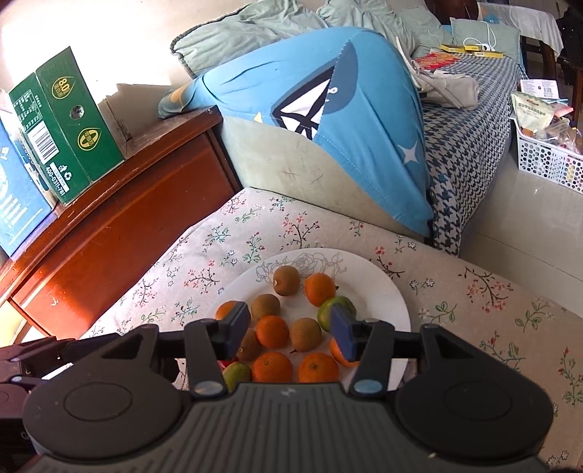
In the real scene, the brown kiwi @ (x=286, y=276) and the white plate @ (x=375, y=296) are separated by 8.6 cm, point to point.
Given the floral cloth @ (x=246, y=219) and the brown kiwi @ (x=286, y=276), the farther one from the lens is the floral cloth.
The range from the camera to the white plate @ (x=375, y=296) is 22.8 cm.
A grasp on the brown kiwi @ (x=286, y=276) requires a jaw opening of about 2.6 cm.
